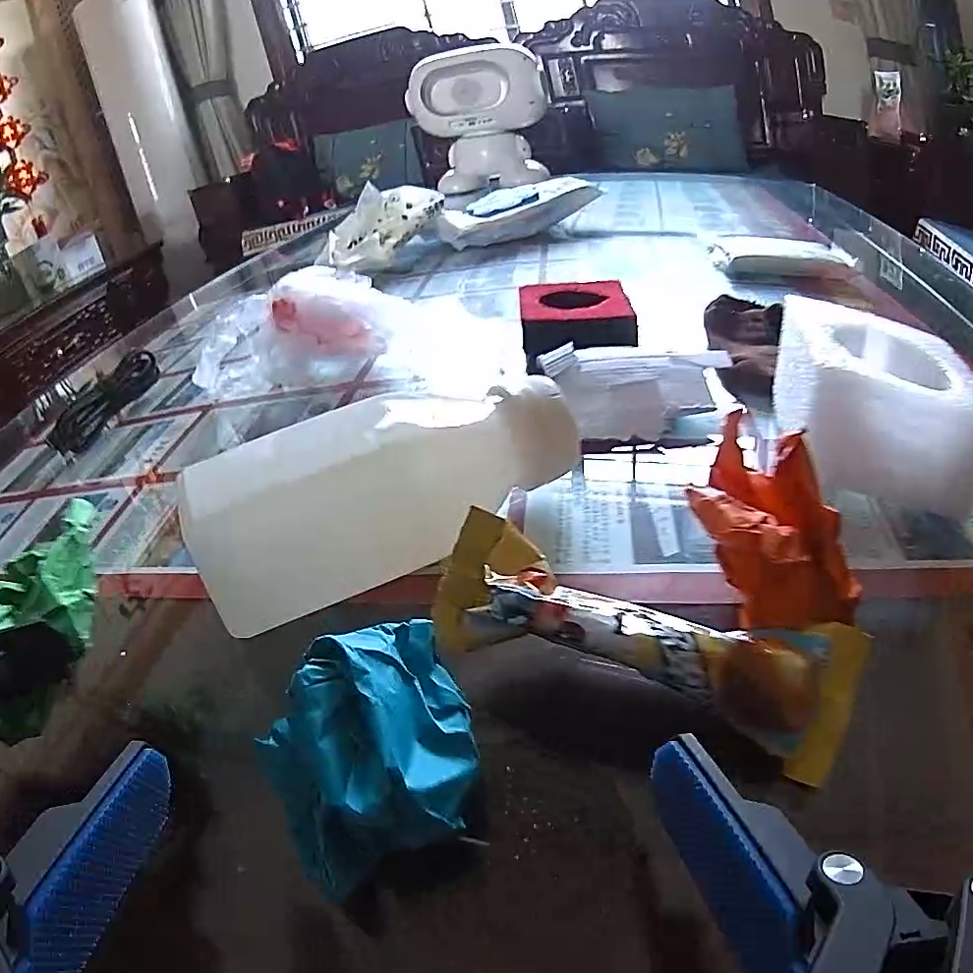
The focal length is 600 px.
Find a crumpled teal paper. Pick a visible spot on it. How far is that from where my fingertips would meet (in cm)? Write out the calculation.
Where the fingertips would meet: pixel (412, 740), depth ≈ 12.9 cm
Crumpled teal paper: pixel (382, 751), depth ≈ 12.1 cm
Forward = object depth − fingertip depth = 12.1 − 12.9 = -0.8 cm
Right of the fingertips ≈ -0.6 cm
Down from the fingertips ≈ 0.0 cm
Total distance = √(forward² + right² + down²) = √((-0.8)² + (-0.6)² + 0.0²) = 1.0 cm
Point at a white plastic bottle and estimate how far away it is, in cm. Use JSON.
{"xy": [353, 515], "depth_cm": 18.1}
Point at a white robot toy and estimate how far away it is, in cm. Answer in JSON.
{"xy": [476, 112], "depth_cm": 84.7}
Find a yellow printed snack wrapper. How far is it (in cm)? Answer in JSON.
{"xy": [658, 653], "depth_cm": 12.7}
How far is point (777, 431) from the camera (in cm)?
22.9
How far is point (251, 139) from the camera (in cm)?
202.7
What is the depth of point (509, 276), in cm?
46.6
